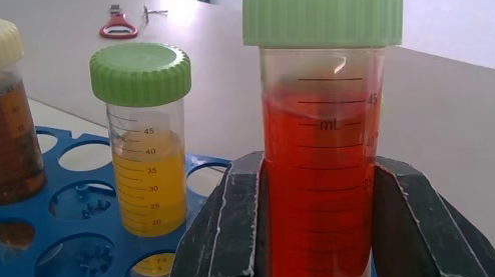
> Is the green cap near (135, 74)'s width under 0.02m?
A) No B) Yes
A
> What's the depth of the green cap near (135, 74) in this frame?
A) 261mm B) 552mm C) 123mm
C
